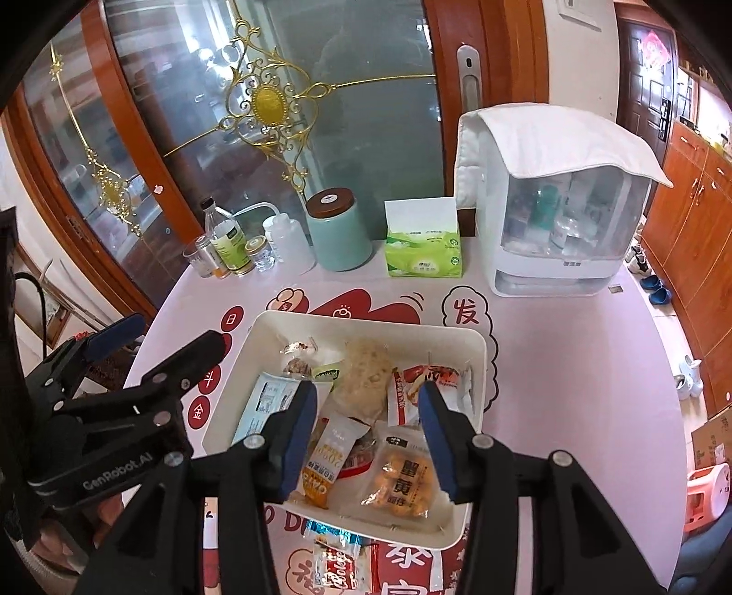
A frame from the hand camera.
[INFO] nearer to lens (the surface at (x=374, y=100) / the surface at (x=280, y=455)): The surface at (x=280, y=455).
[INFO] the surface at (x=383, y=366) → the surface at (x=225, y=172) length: 0.516 metres.
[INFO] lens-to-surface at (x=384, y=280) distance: 0.506 metres.
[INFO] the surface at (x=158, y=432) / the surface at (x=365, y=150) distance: 0.523 metres.
